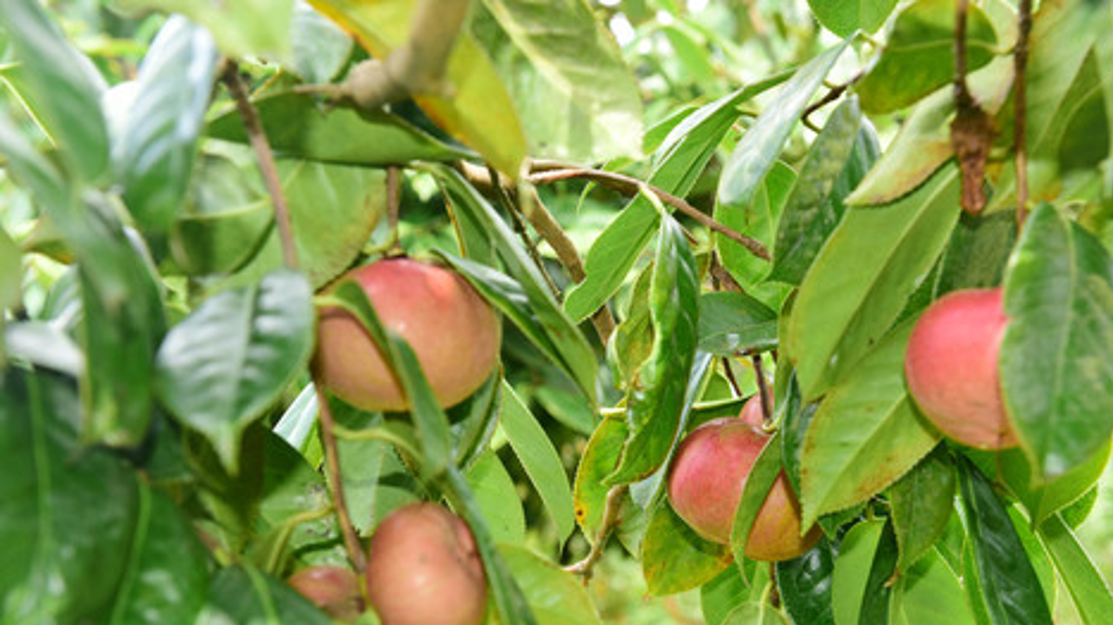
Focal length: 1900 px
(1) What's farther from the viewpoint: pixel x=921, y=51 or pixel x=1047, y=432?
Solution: pixel x=921, y=51
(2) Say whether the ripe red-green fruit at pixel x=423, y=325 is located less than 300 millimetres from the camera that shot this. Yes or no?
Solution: No.
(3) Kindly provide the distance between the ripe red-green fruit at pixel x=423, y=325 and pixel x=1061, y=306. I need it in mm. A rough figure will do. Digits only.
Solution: 203
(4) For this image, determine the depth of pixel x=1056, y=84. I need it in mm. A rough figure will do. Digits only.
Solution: 628
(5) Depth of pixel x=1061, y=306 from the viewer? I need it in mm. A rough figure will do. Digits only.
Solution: 575
